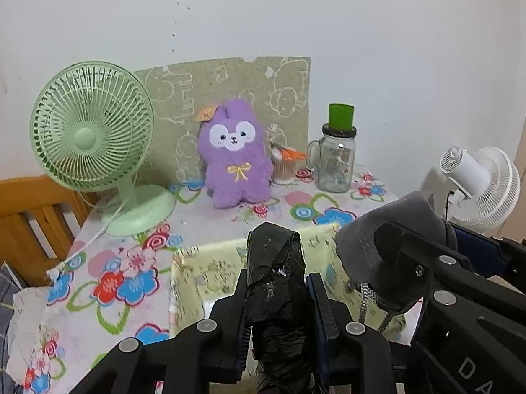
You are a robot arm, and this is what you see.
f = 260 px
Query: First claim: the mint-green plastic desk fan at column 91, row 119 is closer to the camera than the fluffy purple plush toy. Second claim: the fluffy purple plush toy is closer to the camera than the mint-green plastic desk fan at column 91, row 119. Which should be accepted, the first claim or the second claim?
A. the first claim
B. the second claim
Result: A
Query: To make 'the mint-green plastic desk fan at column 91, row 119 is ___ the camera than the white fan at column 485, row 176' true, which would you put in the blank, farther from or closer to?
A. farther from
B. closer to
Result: B
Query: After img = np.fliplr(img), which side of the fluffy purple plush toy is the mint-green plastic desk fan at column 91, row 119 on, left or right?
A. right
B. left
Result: A
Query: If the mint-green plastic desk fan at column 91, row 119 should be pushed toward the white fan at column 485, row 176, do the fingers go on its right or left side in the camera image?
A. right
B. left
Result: B
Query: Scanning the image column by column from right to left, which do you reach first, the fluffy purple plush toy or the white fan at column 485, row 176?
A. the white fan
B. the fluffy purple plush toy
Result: A
